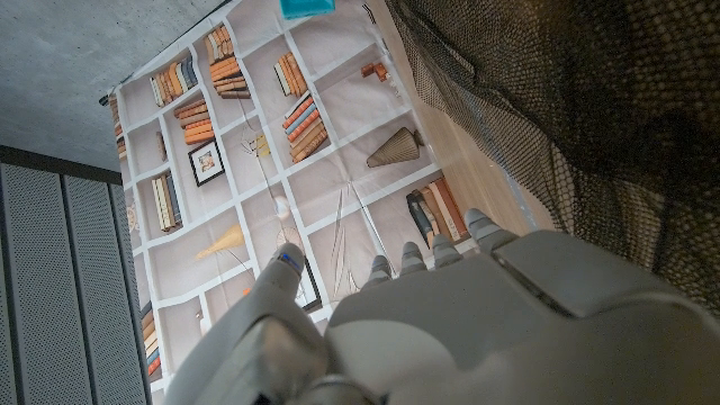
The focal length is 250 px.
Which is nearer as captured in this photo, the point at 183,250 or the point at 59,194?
the point at 183,250

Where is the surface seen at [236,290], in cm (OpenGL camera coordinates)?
(-28.5, -18.1, -60.5)

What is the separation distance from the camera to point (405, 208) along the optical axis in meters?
0.550

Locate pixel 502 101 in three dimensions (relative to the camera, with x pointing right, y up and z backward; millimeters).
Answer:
(139, 93, -235)

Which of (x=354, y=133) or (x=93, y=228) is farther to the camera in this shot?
(x=93, y=228)

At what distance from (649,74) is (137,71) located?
117.0cm

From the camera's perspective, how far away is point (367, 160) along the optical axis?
0.585 metres

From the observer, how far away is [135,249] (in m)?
0.705

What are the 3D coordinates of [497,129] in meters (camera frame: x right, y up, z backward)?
(0.151, 0.077, -0.263)

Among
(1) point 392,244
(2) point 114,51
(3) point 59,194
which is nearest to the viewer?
(1) point 392,244

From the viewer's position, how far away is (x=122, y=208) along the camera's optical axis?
54.61 inches

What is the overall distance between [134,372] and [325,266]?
1.241 metres

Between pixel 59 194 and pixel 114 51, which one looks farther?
pixel 59 194

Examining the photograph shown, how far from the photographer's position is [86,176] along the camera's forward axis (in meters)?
1.299

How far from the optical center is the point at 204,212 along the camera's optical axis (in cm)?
66.8

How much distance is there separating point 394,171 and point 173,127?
0.670 m

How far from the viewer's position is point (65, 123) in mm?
1071

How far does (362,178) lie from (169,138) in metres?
0.605

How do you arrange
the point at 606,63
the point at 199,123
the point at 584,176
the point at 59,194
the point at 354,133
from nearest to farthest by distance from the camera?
1. the point at 606,63
2. the point at 584,176
3. the point at 354,133
4. the point at 199,123
5. the point at 59,194

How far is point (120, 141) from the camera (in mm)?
794

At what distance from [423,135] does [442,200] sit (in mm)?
143

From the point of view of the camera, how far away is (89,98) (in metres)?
1.015

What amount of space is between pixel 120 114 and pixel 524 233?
113.6 cm
